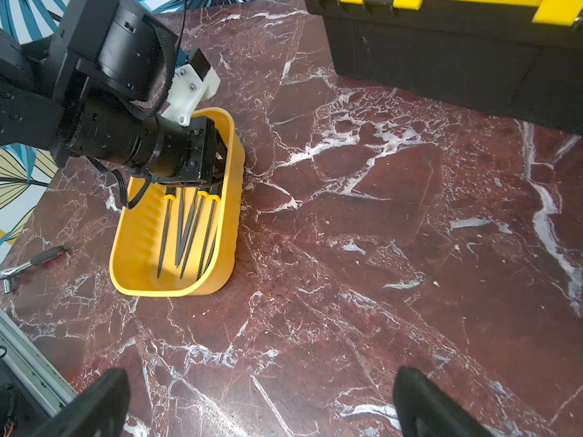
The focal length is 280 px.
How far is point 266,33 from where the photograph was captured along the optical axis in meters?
0.512

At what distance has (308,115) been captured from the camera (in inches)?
16.34

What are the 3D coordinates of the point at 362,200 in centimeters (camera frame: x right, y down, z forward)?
(8.2, -1.9, 34.5)

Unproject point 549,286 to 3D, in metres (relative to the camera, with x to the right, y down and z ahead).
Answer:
(0.220, 0.055, 0.269)

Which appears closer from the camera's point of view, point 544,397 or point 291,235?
point 544,397

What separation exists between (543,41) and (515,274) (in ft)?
0.581

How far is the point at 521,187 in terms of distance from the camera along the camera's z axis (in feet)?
0.998

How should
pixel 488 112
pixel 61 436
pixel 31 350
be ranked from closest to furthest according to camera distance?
pixel 61 436 < pixel 488 112 < pixel 31 350

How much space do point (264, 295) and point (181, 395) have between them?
149mm

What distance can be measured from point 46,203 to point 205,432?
0.551 m

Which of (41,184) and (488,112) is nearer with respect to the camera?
(488,112)

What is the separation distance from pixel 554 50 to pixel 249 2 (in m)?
0.518

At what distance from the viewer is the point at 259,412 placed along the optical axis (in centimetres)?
29.1

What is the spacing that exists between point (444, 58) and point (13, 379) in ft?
2.336

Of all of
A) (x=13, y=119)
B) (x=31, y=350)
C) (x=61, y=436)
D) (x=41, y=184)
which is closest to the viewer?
(x=61, y=436)

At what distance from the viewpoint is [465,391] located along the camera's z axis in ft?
0.841

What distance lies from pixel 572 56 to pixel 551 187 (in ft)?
0.354

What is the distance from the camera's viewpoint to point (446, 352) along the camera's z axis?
10.61 inches

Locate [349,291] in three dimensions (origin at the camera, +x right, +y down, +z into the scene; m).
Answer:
(0.060, 0.074, 0.311)

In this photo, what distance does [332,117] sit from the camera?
1.318 ft

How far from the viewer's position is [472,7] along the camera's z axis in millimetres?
239

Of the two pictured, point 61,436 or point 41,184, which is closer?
point 61,436

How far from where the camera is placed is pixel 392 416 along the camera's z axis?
0.861 ft
